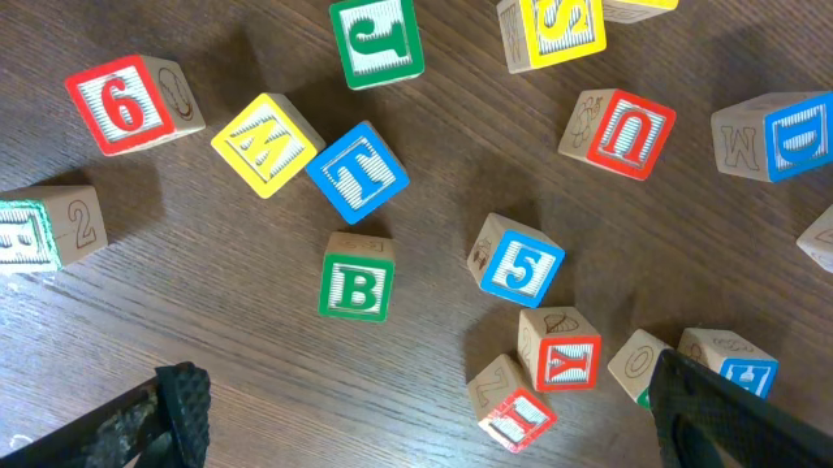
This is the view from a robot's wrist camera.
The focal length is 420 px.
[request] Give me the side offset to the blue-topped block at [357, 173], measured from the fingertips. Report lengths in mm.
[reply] Left 23 millimeters
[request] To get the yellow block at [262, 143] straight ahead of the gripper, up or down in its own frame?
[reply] Up
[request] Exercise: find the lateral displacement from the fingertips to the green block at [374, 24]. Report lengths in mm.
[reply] Left 15 millimeters
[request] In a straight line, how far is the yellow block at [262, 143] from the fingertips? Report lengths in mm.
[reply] 113 millimeters
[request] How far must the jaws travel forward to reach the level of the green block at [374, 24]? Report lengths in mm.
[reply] 100 millimeters
